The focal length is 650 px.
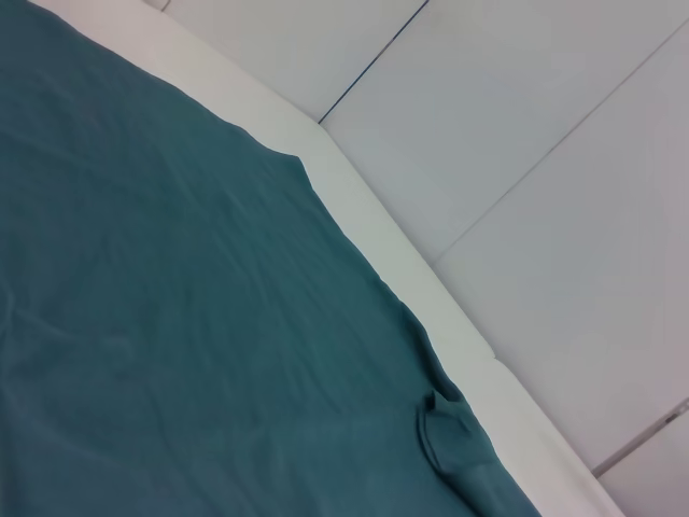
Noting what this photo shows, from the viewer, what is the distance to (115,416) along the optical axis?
0.282 metres

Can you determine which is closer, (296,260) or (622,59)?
(296,260)

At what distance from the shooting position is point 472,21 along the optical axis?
3.500 feet

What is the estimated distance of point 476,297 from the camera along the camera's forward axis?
0.977 metres

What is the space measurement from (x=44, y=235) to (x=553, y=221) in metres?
0.749

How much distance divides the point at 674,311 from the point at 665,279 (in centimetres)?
4.2

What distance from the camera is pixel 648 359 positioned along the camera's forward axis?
2.720ft

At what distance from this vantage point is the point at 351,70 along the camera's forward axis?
1.157 meters

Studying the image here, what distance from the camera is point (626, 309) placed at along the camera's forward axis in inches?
33.79

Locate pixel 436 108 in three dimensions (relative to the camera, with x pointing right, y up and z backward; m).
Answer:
(0.163, 0.254, -1.079)

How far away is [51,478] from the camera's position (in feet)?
0.760

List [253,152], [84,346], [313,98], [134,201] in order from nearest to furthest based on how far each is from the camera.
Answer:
[84,346] → [134,201] → [253,152] → [313,98]

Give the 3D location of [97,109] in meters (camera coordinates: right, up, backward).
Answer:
(-0.184, 0.118, -0.508)

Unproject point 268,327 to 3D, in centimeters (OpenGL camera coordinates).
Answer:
(-4.7, -4.5, -45.1)

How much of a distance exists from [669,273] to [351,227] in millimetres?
406

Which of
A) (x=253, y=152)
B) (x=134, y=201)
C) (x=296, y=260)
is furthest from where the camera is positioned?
(x=253, y=152)

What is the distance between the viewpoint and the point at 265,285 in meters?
0.500

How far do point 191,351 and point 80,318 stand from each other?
6.7 centimetres

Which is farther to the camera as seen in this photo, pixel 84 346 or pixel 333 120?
pixel 333 120

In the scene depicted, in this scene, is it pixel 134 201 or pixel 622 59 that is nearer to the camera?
pixel 134 201

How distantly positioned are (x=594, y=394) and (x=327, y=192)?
437 mm

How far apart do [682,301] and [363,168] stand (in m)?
0.543

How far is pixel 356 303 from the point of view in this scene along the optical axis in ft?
2.038
